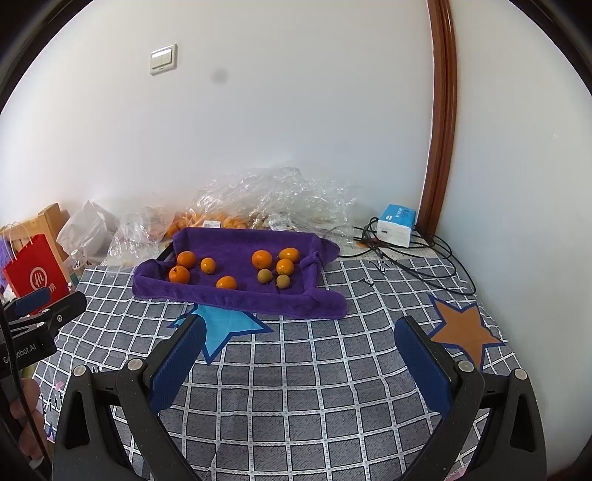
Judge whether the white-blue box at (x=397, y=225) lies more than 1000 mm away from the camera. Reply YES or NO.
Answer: NO
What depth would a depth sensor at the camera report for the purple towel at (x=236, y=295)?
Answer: 344 mm
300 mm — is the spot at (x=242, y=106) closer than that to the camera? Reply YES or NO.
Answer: NO
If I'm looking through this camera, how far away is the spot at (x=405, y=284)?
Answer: 416 mm
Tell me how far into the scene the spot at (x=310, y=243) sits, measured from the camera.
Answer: 492 mm
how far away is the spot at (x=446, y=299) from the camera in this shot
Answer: 369 mm
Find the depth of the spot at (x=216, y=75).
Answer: 444 mm
